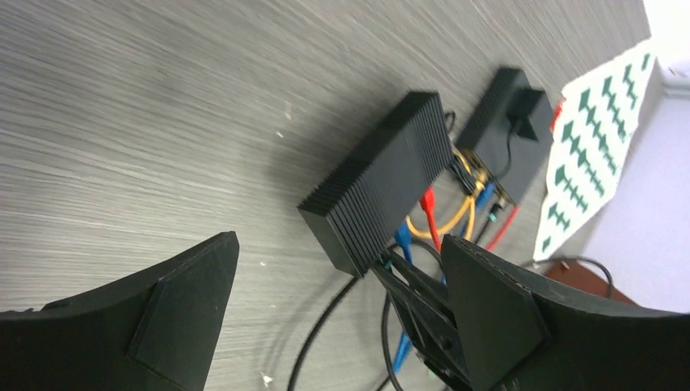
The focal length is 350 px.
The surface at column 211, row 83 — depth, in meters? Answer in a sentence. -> Seen from the camera, the surface at column 211, row 83 lies at a depth of 0.21 m.
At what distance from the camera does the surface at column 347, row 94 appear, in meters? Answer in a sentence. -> The distance from the camera to the surface at column 347, row 94 comes out to 0.27 m.
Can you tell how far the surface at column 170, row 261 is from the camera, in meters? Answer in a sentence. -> Along the camera's viewing axis, the surface at column 170, row 261 is 0.11 m out.
